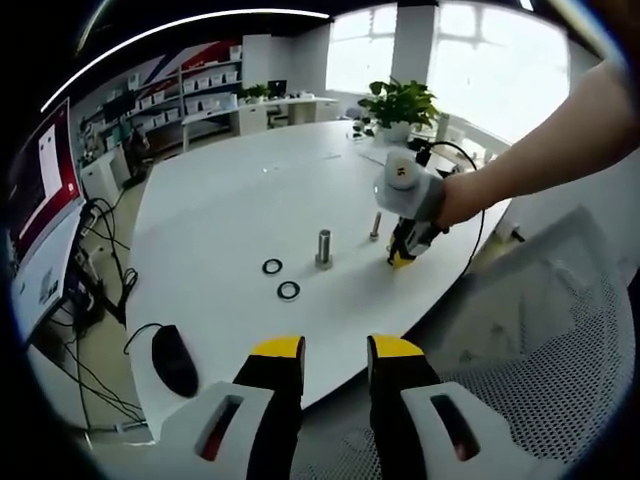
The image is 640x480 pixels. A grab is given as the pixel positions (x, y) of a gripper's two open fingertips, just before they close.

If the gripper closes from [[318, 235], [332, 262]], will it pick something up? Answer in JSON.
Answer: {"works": true}

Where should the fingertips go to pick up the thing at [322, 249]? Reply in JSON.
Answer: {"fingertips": [[315, 242], [335, 252]]}

